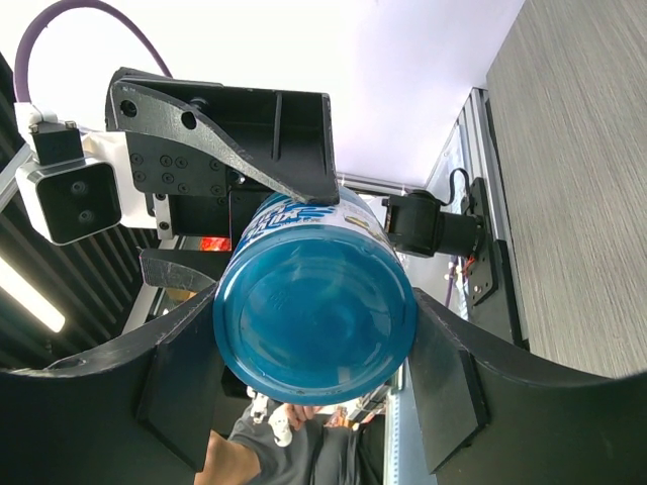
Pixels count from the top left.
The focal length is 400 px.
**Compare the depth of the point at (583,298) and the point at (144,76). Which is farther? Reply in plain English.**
Out of the point at (583,298) and the point at (144,76), the one further from the camera is the point at (583,298).

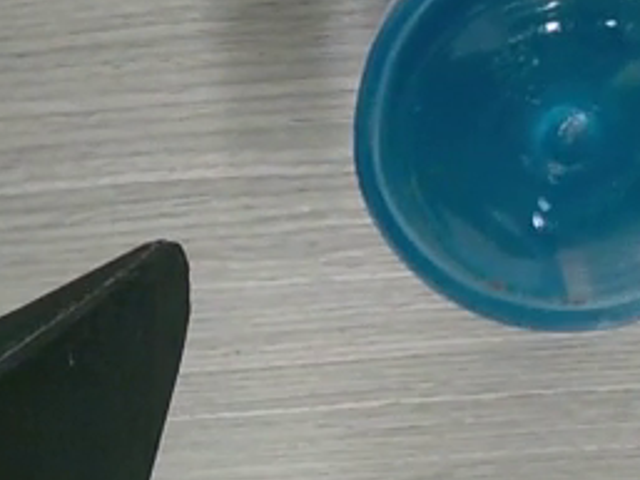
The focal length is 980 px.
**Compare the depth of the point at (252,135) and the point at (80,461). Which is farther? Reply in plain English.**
Out of the point at (252,135) and the point at (80,461), the one further from the camera is the point at (252,135).

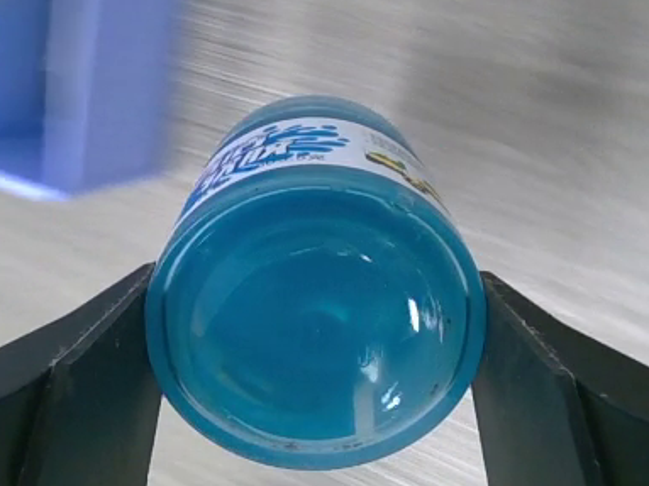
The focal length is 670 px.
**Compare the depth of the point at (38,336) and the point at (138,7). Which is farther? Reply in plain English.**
Out of the point at (38,336) and the point at (138,7), the one further from the camera is the point at (138,7).

